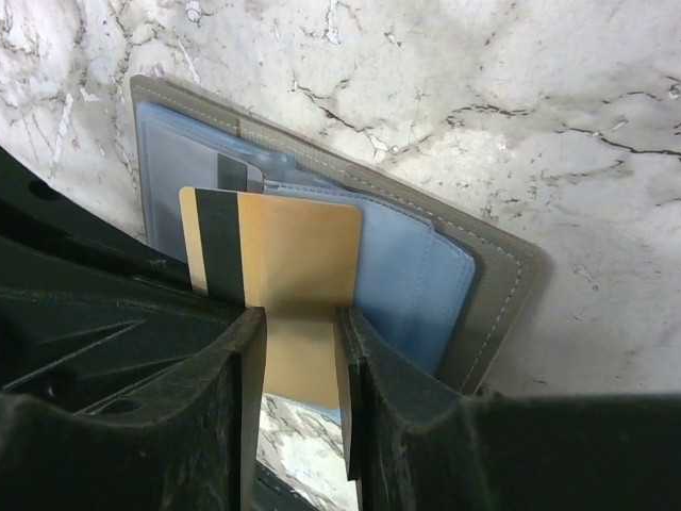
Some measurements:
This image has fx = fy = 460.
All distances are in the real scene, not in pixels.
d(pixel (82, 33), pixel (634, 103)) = 8.4 in.
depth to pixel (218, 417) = 3.1 in.
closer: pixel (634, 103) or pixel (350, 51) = Pixel (634, 103).
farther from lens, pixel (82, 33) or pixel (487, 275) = Pixel (82, 33).
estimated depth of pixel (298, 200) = 5.2 in.
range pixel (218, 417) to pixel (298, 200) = 2.8 in.
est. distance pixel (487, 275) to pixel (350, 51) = 2.7 in.
